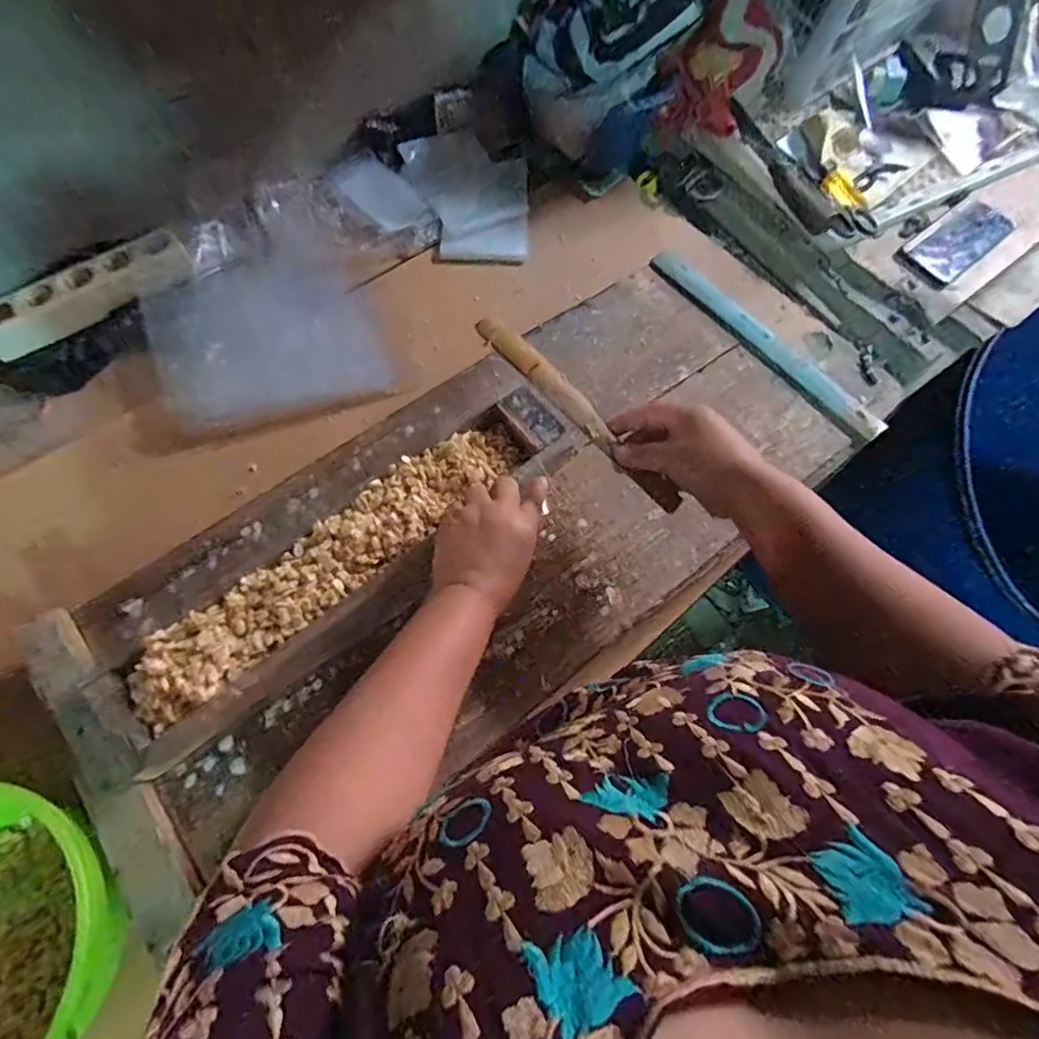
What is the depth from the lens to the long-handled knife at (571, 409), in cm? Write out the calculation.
Edges: (483, 319), (680, 506)
Physical span across the line of sight: about 21.8 cm
Apparent span = sqrt((680 - 483)^2 + (506 - 319)^2) = 272 px
Focal length: about 550 px
Depth = focal length * physical span / apparent span = 550 * 21.8 / 272 = 44.1 cm
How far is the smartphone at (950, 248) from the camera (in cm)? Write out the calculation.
Edges: (920, 272), (999, 210)
Physical span across the line of sight: about 13.3 cm
Apparent span = sqrt((999 - 920)^2 + (272 - 210)^2) = 100 px
Depth = focal length * physical span / apparent span = 550 * 13.3 / 100 = 73.2 cm
